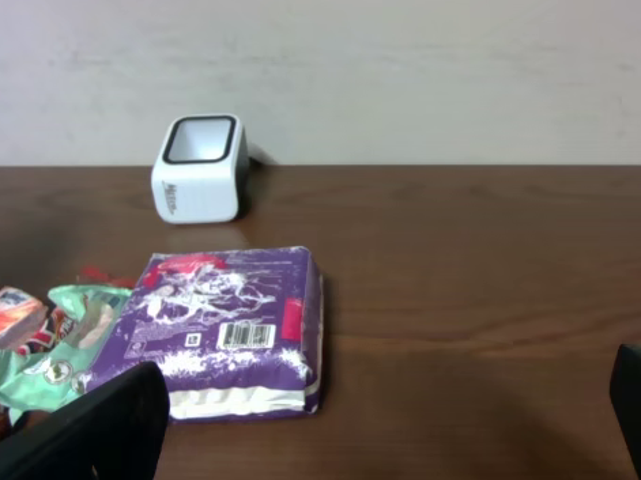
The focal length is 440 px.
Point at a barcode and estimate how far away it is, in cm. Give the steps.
Position in the image: (241, 336)
Edge pixels: (219, 335), (274, 335)
Size in pixels = 274 - 219 = 55 px
Real size ~ 3.1 cm
Distance from the camera = focal length * real size / size in pixels = 440 * 3.1 / 55 = 24.8 cm
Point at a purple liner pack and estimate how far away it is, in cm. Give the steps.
Position in the image: (221, 318)
Edge pixels: (109, 339), (321, 331)
Size in pixels = sqrt((321 - 109)**2 + (339 - 331)**2) = 212 px
Real size ~ 12.5 cm
Distance from the camera = focal length * real size / size in pixels = 440 * 12.5 / 212 = 25.9 cm
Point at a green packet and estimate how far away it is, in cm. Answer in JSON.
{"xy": [33, 382], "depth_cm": 24.8}
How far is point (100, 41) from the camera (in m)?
0.542
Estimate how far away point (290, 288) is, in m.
0.295
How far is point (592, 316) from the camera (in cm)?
34.5
